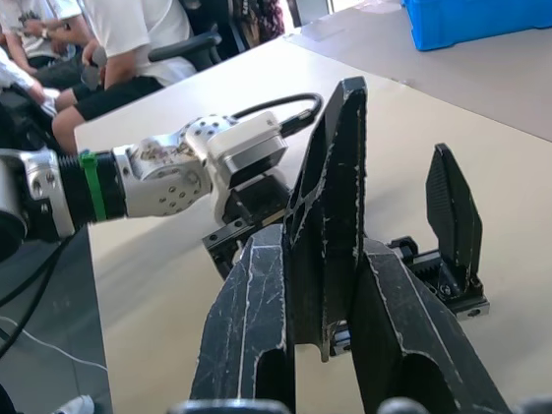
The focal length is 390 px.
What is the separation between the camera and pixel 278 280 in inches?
2.75

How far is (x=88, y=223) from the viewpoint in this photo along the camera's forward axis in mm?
299

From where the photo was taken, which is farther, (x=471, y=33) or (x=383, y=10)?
(x=383, y=10)

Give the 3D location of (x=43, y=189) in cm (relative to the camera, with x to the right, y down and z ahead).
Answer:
(-16.4, -1.3, 27.5)

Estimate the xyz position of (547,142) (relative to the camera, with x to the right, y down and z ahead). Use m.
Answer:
(0.228, -0.054, 0.310)

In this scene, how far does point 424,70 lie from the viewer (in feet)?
1.544

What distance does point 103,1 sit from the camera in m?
1.179

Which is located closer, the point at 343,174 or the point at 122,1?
the point at 343,174

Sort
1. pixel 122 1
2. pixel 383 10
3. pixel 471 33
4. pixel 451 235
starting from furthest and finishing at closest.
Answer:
pixel 122 1 > pixel 383 10 > pixel 471 33 > pixel 451 235

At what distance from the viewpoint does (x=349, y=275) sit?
7.7cm

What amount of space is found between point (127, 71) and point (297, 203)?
1.398 meters

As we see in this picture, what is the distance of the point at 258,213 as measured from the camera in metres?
0.252

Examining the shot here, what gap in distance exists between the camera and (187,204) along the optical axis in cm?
32.2

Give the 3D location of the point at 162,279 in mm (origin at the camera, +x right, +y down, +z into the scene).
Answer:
(-97, 62, 336)

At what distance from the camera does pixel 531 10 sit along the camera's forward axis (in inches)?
17.44

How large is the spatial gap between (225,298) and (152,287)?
286mm

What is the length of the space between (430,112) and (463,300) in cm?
27.7

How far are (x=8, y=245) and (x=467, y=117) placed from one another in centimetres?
40.0

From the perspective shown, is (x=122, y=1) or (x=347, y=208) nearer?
(x=347, y=208)

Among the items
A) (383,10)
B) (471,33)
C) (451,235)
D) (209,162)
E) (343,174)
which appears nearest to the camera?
(343,174)

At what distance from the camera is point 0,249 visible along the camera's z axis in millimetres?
260

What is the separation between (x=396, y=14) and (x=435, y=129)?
1.234ft

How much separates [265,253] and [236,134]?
0.191 m
